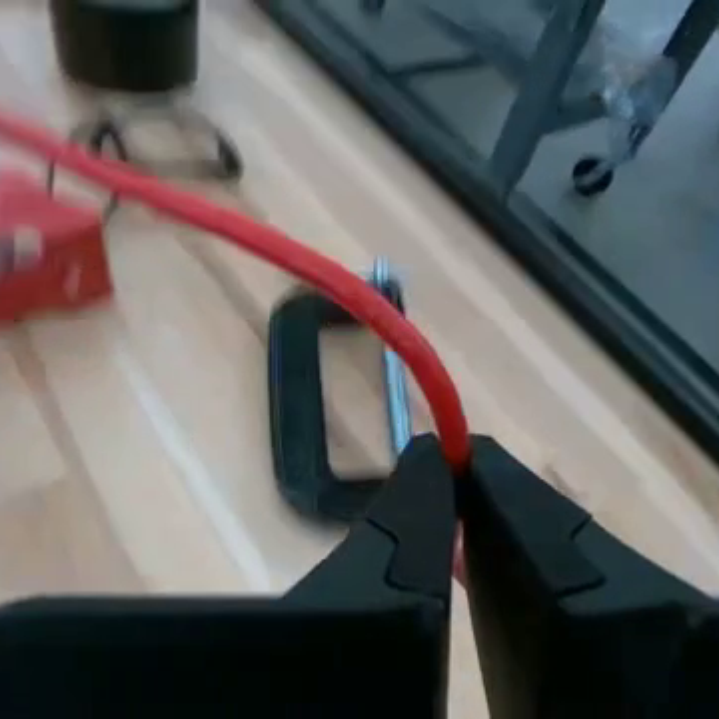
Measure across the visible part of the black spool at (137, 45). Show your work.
Actual size ≈ 10.0 cm
Edge pixels: (54, 45), (196, 45)
Size in pixels = 196 - 54 = 142 px
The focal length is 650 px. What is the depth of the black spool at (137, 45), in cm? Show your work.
Distance = focal length × actual size / size in pixels = 650 × 10.0 / 142 = 45.8 cm
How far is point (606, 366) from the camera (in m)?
0.43
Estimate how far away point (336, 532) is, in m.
0.31
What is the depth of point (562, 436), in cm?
38.3
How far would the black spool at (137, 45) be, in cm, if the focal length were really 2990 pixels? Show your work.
Distance = focal length × actual size / size in pixels = 2990 × 10.0 / 142 = 210.6 cm
